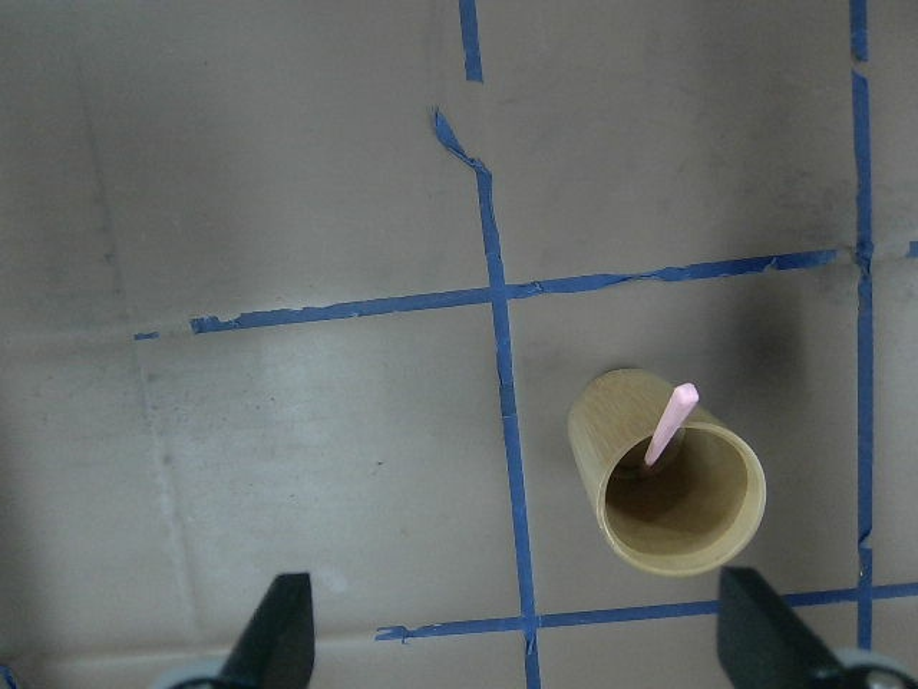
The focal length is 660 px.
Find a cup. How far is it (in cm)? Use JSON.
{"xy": [677, 516], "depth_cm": 38.3}
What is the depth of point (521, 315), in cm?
44.1
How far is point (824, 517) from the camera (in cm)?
45.7
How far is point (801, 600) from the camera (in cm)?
46.9
